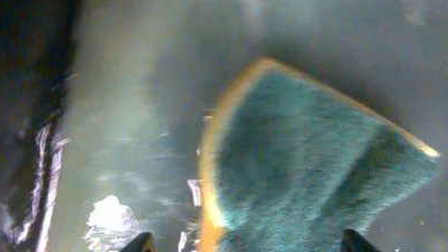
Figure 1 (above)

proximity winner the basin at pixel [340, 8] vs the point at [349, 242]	the point at [349, 242]
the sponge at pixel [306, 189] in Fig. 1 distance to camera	14.0cm
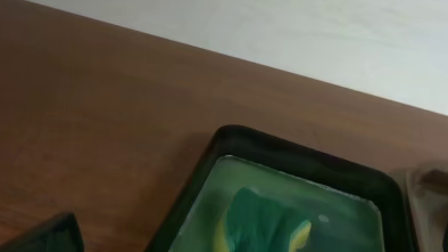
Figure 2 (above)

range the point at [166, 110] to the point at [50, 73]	15.2cm
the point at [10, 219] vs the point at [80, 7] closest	the point at [10, 219]
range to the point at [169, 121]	43.9cm
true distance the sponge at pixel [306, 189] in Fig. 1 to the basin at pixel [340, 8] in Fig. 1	6.9cm
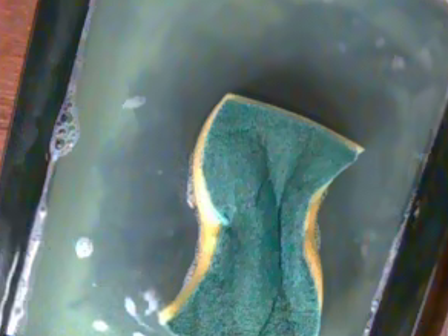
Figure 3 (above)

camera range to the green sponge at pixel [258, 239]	21.6cm
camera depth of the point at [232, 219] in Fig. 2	29.0cm
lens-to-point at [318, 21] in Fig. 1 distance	13.3cm
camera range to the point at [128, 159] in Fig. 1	14.7cm
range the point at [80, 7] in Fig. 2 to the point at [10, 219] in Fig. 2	44.8cm
